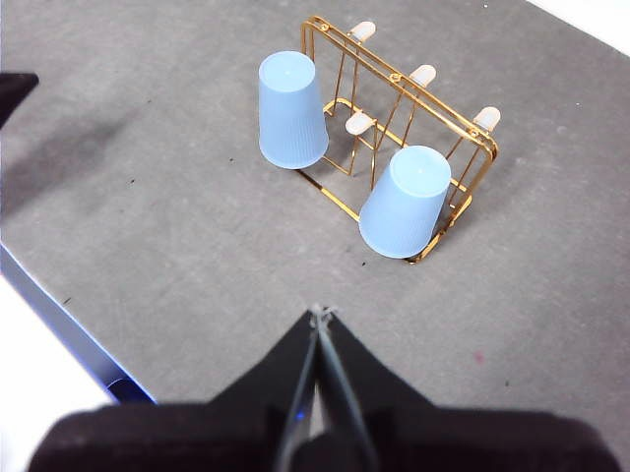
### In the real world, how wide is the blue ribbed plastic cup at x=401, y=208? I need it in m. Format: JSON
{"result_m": 0.067}

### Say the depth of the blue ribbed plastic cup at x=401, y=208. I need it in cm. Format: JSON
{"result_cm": 40.9}

